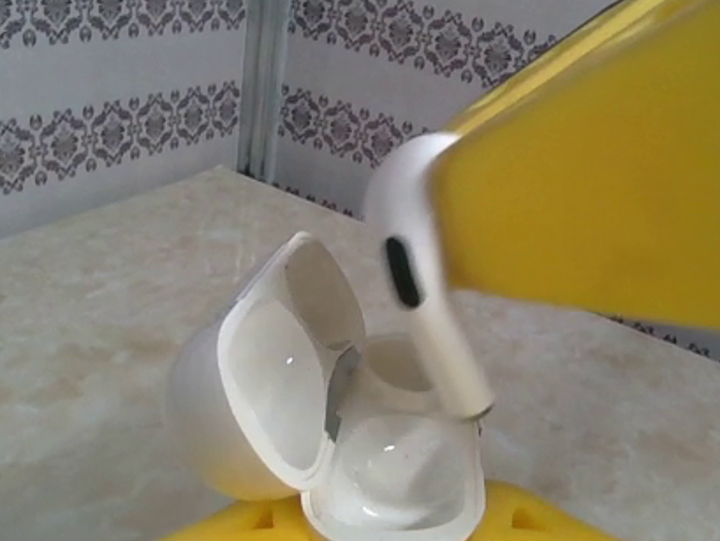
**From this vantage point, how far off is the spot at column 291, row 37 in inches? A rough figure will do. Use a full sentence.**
The distance from the camera to the spot at column 291, row 37 comes out to 34 inches.

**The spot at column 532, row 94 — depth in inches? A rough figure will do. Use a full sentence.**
Relative to the camera, the spot at column 532, row 94 sits at a depth of 3 inches.

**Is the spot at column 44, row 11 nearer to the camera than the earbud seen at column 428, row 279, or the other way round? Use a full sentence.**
Between the earbud seen at column 428, row 279 and the spot at column 44, row 11, the one closer to the camera is the earbud seen at column 428, row 279.

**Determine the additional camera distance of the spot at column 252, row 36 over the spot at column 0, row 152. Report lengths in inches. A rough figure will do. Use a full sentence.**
The distance from the camera to the spot at column 252, row 36 exceeds that to the spot at column 0, row 152 by 9 inches.

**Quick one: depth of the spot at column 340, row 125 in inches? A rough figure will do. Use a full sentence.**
Measured from the camera, the spot at column 340, row 125 is 34 inches away.

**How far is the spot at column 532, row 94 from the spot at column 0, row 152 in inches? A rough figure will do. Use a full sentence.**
The 3D distance between the spot at column 532, row 94 and the spot at column 0, row 152 comes to 27 inches.

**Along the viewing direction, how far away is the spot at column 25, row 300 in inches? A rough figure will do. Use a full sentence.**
The camera sees the spot at column 25, row 300 at a depth of 22 inches.

